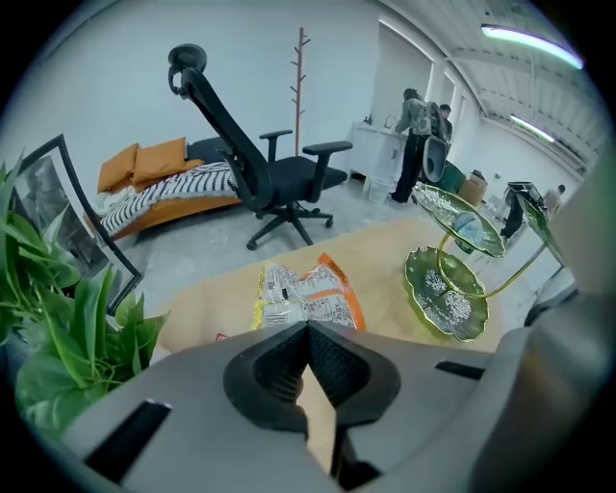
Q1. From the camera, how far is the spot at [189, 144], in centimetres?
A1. Depth: 103.1 cm.

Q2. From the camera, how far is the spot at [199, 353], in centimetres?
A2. Depth: 5.6 cm.

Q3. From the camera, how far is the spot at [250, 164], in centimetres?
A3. Depth: 53.3 cm.

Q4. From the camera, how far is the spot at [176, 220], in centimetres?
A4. Depth: 117.3 cm.

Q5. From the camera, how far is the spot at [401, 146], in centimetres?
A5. Depth: 141.5 cm.

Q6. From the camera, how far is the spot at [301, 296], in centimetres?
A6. Depth: 12.3 cm.

